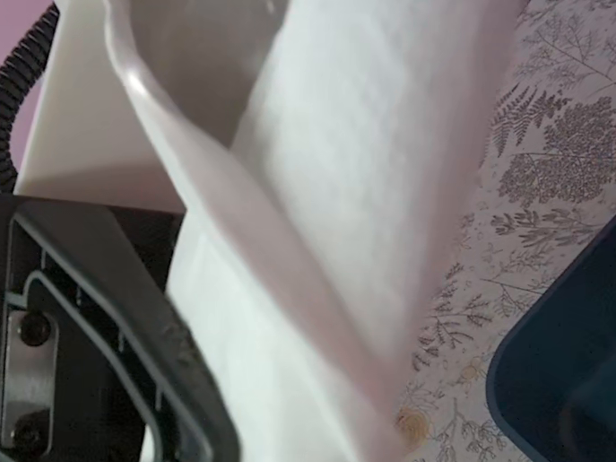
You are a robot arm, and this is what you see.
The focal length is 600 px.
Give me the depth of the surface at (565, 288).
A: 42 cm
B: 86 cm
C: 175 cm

A

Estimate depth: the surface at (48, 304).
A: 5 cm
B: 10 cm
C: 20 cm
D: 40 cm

B

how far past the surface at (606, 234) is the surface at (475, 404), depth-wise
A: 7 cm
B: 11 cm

A

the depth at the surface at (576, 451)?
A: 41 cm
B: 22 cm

A

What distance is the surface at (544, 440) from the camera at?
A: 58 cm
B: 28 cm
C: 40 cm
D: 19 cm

C

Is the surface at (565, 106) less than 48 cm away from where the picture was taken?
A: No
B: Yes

A

